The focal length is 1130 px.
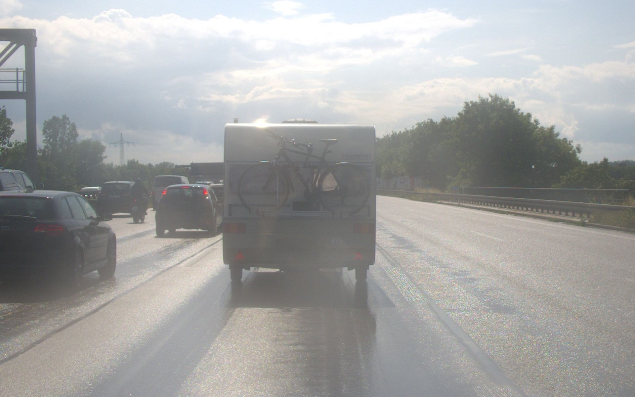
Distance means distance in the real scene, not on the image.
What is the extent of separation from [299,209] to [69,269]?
3.17 metres

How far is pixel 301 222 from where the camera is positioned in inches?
610

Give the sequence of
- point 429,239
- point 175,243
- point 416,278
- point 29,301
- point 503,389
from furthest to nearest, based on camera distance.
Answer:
point 429,239
point 175,243
point 416,278
point 29,301
point 503,389

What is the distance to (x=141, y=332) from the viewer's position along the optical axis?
38.2 feet

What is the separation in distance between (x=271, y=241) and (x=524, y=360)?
6.34 meters

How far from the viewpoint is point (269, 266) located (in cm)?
1581

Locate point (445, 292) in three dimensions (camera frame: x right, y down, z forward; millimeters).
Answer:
(1805, 1349, 15651)

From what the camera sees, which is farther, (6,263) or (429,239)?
(429,239)

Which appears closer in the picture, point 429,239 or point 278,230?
point 278,230

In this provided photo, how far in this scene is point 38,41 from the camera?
47.7 metres

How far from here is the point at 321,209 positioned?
15.7 m

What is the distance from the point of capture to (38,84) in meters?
47.9

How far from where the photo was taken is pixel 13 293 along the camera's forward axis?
15.4 metres

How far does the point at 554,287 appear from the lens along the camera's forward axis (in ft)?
54.4

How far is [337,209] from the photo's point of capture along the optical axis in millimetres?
15146

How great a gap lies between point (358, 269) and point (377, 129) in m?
1.97

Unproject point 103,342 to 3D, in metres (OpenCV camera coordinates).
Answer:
(-2.01, 1.40, 10.72)

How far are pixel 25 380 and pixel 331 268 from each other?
7.87 metres

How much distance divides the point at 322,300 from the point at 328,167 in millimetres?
1788

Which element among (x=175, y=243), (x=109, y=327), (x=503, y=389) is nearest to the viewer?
(x=503, y=389)

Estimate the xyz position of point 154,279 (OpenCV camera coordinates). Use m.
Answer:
(-2.49, 1.31, 17.56)

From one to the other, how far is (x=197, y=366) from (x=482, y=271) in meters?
10.7

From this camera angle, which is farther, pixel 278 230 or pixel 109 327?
pixel 278 230
